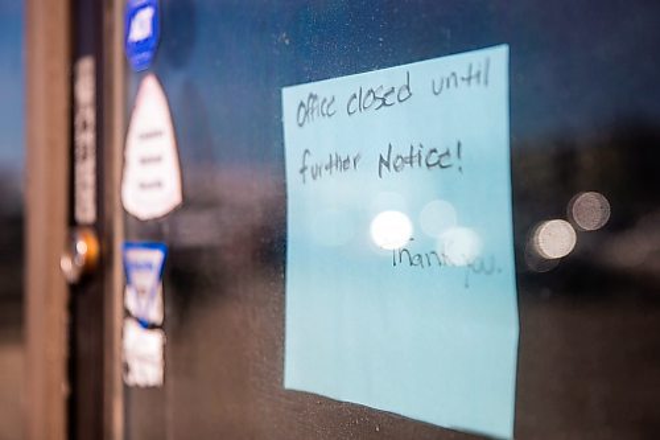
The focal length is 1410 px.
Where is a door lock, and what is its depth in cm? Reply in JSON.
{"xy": [79, 254], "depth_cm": 105.7}
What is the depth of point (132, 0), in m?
1.029
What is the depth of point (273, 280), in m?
0.866
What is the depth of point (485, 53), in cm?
72.6
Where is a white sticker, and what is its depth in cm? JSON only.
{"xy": [85, 142], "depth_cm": 107.9}
